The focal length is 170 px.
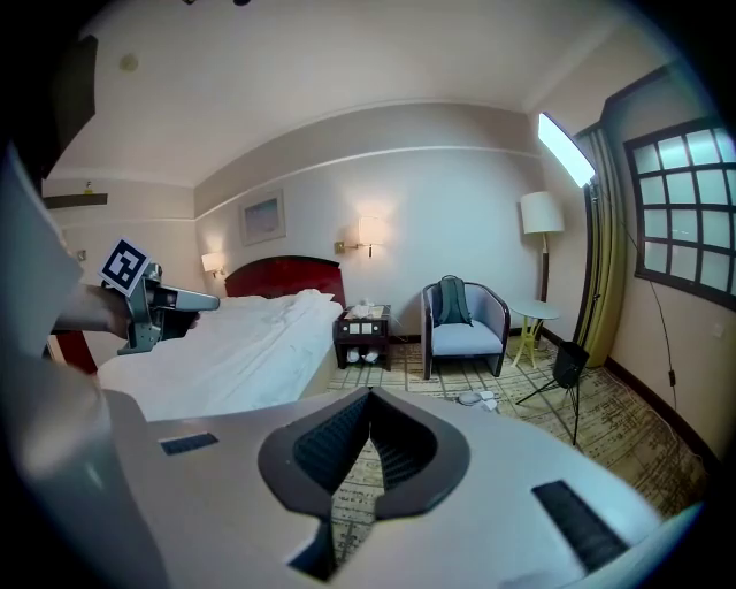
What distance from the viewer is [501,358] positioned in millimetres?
1234

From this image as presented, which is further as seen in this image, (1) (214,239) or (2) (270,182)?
(1) (214,239)

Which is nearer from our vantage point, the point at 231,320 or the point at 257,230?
the point at 231,320

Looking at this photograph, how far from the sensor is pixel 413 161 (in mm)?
1556

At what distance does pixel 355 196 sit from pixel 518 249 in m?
1.925

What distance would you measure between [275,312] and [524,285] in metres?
2.762

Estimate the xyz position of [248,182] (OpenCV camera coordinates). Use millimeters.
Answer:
(-1677, -1644, 1902)

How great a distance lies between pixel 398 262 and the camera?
1.862 metres

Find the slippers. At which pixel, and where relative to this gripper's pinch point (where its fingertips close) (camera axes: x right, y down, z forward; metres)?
(475, 398), offset (0.807, 0.690, 0.970)

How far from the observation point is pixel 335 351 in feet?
5.585

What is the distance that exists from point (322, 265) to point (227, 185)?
83.70 inches

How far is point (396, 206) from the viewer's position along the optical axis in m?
1.715

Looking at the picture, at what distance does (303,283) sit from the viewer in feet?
6.881

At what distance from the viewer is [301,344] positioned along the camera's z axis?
1120mm

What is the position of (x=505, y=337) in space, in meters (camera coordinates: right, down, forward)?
(1.106, 0.311, 1.178)

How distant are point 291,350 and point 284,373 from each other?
166mm

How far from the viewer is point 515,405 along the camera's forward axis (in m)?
0.944
